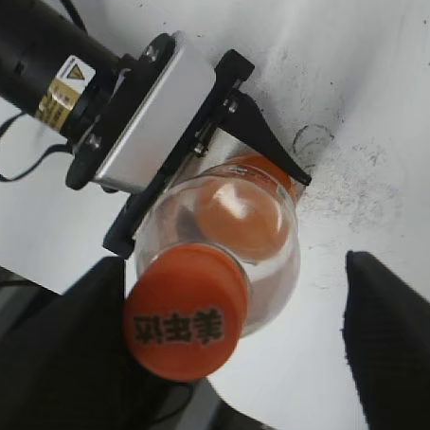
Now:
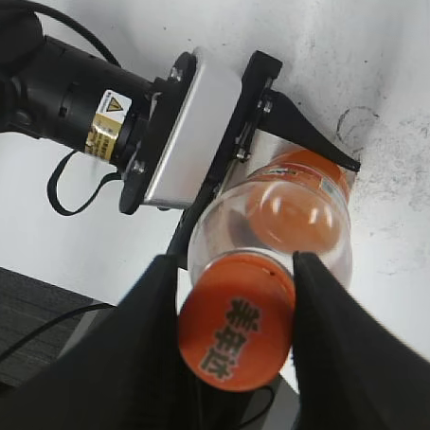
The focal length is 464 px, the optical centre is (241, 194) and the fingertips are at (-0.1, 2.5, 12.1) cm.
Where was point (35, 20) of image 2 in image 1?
out of view
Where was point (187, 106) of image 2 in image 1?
[157, 88]
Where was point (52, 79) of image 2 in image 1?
[14, 31]
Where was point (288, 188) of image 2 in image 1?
[247, 187]
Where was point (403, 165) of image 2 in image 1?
[348, 187]
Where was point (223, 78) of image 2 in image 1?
[199, 67]
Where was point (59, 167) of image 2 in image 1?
[0, 129]
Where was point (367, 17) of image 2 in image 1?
[341, 41]
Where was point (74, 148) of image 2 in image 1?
[23, 110]
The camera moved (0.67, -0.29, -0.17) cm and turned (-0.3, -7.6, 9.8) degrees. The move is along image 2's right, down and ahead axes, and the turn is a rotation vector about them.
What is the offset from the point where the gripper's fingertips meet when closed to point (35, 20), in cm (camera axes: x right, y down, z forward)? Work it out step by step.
In image 1: out of view, so can't triangulate
Depth by eye ≈ 25.8 cm
Right of the camera ≈ -11.3 cm
Down from the camera ≈ -9.6 cm
Offset = (right, down, depth) - fingertips = (-11.3, -9.6, 25.8) - (-0.1, 2.5, 12.1) = (-11.2, -12.1, 13.7) cm
Between the fingers? no
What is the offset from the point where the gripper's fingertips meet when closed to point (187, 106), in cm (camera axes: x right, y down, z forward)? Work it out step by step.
In image 1: (157, 88)
Lens distortion: small
With the camera's turn undone = (157, 88) rotated by (0.3, 7.6, -9.8) degrees = (202, 98)
Disparity in x = 202 - 187 = 15 px
Pixels from centre = 202 - 241 = -39 px
Depth = (focal length × move right - pixels from centre × move ahead) / disparity = (464 × 0.67 - (-39) × (-0.17)) / 15 = (310.88 - 6.63) / 15 = 304.25 / 15 = 20.3 cm
Right of the camera = (x - centre x) × depth / focal length = (187 - 241) × 20.3 / 464 = -2.4 cm
Down from the camera = (y - centre y) × depth / focal length = (106 - 194) × 20.3 / 464 = -3.9 cm
Offset = (right, down, depth) - fingertips = (-2.4, -3.9, 20.3) - (-0.1, 2.5, 12.1) = (-2.3, -6.4, 8.2) cm
Between the fingers? no
